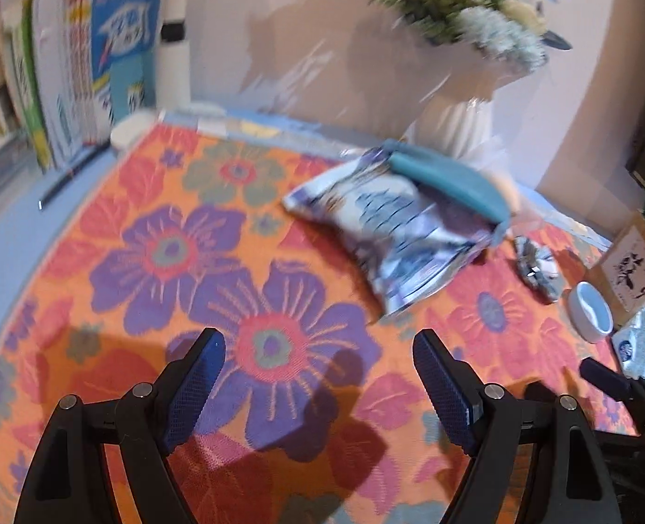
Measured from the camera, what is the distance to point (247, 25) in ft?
0.91

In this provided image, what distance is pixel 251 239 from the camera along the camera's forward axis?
194 millimetres

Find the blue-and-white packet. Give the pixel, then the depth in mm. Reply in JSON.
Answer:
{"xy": [394, 233], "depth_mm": 162}

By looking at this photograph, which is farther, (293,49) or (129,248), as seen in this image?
(293,49)

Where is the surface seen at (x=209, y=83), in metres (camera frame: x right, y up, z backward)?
(-0.166, 0.263, -0.342)

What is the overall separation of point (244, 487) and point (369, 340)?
4.11 inches

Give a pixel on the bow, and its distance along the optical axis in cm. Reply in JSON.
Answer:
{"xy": [537, 266], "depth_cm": 22.8}

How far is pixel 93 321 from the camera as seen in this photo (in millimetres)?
126

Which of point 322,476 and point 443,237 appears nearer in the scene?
point 322,476

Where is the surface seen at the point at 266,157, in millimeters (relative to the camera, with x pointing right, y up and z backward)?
(-55, 102, -265)

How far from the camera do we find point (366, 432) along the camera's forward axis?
12.3 cm

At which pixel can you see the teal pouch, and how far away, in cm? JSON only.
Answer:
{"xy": [450, 177], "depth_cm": 17.8}

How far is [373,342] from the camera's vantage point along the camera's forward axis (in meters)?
0.16

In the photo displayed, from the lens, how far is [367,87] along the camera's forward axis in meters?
0.34

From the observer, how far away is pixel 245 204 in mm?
216

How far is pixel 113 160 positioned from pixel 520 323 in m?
0.43

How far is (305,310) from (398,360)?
62mm

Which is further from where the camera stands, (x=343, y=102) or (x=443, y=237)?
(x=343, y=102)

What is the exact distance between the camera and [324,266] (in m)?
0.19

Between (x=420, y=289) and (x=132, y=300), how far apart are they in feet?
0.57
